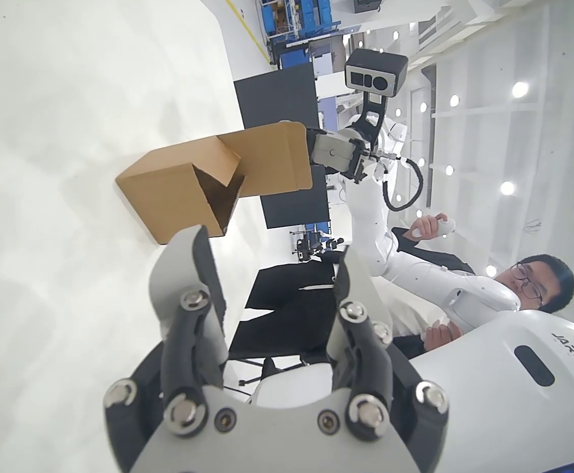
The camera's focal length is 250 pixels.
checking depth order, the surface at (368, 12) or the surface at (319, 211) nearer the camera? Reply in plain English. -> The surface at (319, 211) is the nearer one.
Of the surface at (509, 137) and the surface at (445, 83), which lies nearer to the camera? Reply in plain English. -> The surface at (509, 137), by the look of it.
Based on this photo, what's the distance between the surface at (144, 280) and the surface at (445, 38)? No need to be exact. Reply in plain English. -> About 7.5 m.
